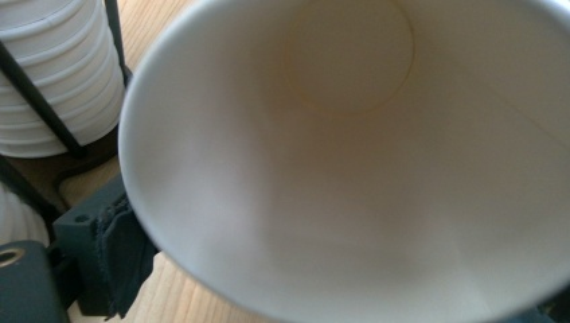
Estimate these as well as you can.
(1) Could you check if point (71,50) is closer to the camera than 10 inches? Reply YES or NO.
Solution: YES.
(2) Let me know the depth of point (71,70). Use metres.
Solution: Roughly 0.135 metres.
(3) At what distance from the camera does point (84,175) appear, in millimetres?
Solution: Close to 181 millimetres.
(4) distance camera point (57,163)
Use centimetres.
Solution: That's 16.9 centimetres.
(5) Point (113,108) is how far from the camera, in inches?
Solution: About 7.0 inches from the camera.
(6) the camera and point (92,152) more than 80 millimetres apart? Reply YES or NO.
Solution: YES.
